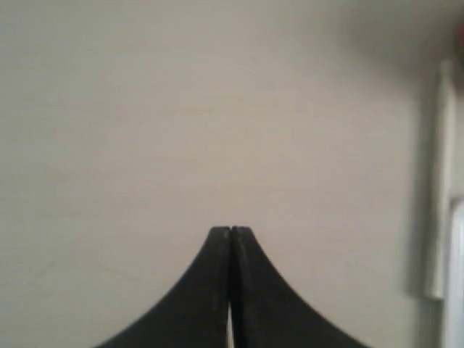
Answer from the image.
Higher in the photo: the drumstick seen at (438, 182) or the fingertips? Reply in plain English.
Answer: In the photo, the drumstick seen at (438, 182) appears higher than the fingertips.
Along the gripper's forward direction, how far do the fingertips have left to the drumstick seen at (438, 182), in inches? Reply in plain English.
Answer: Projected onto the approach axis, the distance from the fingertips to the drumstick seen at (438, 182) comes to 8 inches.
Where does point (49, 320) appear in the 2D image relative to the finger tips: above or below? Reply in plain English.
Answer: In the 2D image, point (49, 320) is below the finger tips.
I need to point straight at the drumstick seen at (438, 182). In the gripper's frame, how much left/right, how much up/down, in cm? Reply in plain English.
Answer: The sideways and vertical offset from the gripper's axis to the drumstick seen at (438, 182) is 18 centimeters to the right and 6 centimeters down.
